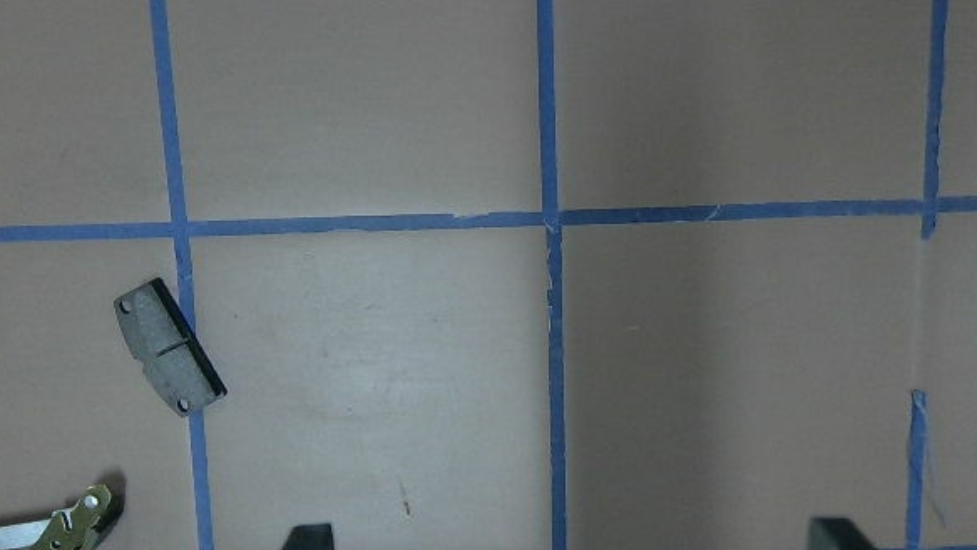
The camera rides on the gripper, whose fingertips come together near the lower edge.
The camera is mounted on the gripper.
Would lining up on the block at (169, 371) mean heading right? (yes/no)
no

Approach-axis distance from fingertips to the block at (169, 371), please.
34.0 centimeters

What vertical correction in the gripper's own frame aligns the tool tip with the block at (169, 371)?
down by 5.5 centimeters

